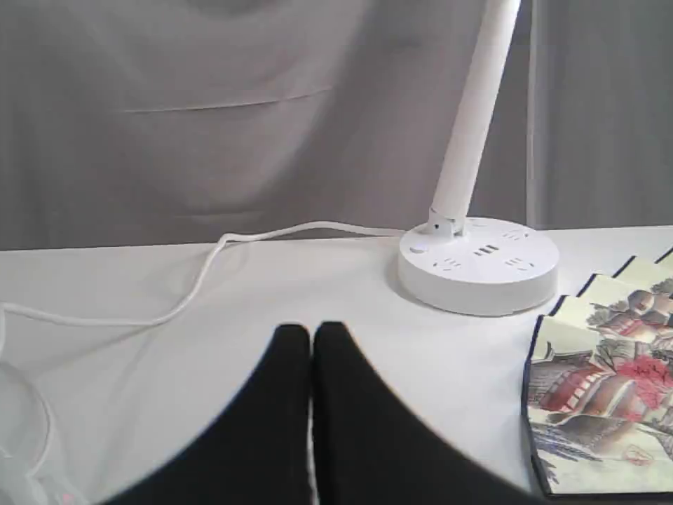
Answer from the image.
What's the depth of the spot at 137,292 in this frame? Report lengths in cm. 61.8 cm
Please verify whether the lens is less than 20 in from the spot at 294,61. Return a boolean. False
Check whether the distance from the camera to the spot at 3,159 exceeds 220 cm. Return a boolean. False
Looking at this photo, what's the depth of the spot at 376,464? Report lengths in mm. 71 mm
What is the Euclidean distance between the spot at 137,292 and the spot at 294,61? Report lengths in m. 0.981 m
